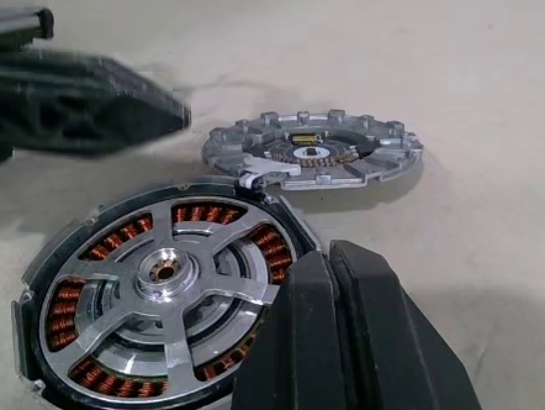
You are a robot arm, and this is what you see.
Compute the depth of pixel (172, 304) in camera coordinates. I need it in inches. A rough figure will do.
5 inches
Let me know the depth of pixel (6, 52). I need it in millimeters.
141 millimeters
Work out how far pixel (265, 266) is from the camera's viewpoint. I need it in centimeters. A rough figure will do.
13 centimeters
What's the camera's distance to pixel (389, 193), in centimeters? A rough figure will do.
19 centimeters
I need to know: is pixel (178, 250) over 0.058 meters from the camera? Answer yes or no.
yes
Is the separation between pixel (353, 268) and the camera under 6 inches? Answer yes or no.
yes
